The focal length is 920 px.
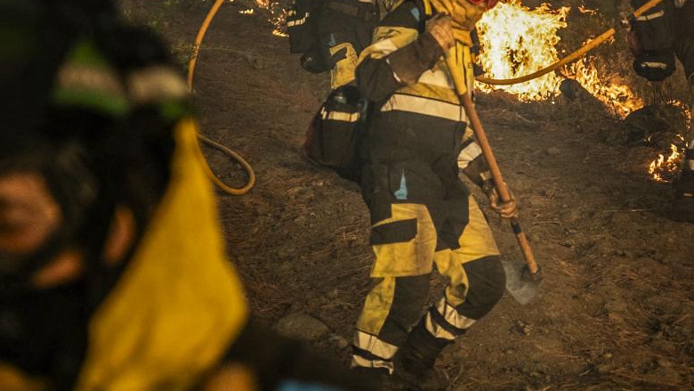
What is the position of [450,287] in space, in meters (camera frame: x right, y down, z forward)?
(0.60, 0.53, 5.28)

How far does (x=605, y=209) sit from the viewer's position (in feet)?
28.9

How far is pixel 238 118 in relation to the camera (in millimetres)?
10771

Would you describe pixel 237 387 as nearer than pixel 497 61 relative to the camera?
Yes

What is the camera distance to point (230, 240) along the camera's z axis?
8.06 meters

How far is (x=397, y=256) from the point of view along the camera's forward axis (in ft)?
17.0

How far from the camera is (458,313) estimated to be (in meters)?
5.31

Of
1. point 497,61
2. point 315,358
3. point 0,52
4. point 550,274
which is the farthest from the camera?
point 497,61

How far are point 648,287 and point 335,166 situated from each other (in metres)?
3.39

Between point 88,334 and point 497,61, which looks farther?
point 497,61

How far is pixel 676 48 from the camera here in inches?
336

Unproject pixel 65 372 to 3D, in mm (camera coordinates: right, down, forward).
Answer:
(-363, 230, 1239)

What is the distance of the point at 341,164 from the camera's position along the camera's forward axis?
5.36 meters

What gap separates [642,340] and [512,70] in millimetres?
7745

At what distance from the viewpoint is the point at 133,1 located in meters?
14.6

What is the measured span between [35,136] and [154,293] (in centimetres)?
24

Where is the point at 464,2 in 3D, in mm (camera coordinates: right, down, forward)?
(714, -1175, 5538)

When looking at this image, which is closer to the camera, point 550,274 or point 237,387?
point 237,387

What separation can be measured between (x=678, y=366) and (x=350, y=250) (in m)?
2.90

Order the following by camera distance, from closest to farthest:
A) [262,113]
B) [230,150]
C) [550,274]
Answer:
[550,274] → [230,150] → [262,113]

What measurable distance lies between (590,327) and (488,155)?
2.01 m

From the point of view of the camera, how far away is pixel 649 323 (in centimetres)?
685

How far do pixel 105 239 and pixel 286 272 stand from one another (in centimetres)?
638
